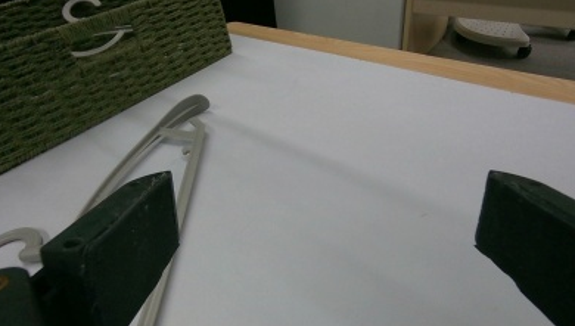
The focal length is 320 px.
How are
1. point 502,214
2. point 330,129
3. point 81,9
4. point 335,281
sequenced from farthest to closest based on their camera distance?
point 81,9
point 330,129
point 335,281
point 502,214

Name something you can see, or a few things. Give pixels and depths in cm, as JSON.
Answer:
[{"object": "basket", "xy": [30, 118], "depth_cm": 37.7}]

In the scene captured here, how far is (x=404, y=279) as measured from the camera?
0.711 feet

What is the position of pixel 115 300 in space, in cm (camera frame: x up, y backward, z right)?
(-2.8, -6.7, -3.5)

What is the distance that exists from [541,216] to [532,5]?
146.3 centimetres

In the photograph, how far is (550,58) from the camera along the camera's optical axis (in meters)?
1.517

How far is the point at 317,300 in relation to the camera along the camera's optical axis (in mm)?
216

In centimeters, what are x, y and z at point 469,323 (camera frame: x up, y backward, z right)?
(-9.8, -19.0, 11.0)

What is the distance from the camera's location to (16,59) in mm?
351

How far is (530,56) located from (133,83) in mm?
1850

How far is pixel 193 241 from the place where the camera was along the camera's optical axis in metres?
0.268

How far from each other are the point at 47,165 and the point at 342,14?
148.2cm

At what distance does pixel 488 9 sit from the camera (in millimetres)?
1208

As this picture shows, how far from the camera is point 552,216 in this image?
0.065m

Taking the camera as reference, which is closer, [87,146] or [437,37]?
[87,146]

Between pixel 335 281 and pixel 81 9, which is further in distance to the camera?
pixel 81 9

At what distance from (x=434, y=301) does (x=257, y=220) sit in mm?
145

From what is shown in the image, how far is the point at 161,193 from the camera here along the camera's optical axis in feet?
0.276
